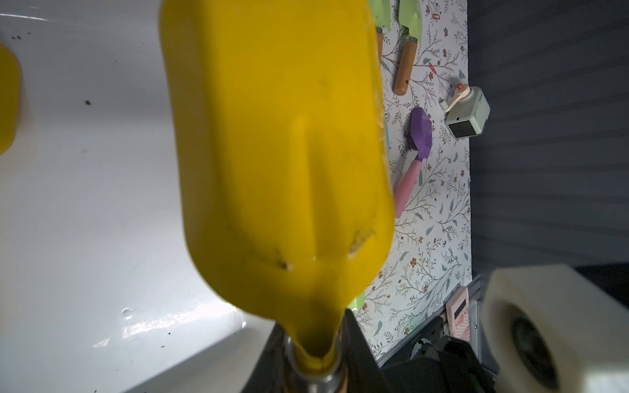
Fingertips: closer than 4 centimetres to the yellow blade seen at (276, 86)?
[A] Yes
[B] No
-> B
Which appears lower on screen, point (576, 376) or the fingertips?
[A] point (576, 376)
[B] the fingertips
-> A
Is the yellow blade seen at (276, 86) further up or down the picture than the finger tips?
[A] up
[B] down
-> A
